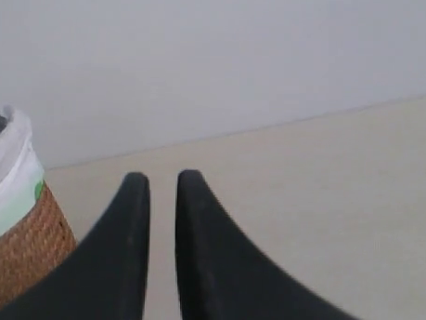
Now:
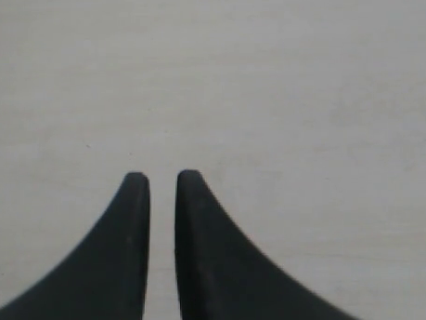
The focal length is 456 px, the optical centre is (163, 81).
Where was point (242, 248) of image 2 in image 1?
on the gripper
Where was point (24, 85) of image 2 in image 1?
hidden
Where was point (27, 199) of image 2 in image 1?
out of view
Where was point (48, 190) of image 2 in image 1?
out of view
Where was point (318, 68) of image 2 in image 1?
out of view
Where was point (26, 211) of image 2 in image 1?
out of view
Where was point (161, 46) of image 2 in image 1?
[346, 203]
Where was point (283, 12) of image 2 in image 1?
out of view
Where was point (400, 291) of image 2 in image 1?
out of view
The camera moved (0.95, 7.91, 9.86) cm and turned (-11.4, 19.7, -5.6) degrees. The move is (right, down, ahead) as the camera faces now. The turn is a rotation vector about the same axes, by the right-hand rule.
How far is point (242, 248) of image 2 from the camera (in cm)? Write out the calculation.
Same point in image 1: it moves with the camera, so can't triangulate
Depth ~ 8.1 cm
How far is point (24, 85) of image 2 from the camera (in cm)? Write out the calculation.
Same point in image 1: hidden, so can't triangulate
Depth ~ 48.2 cm
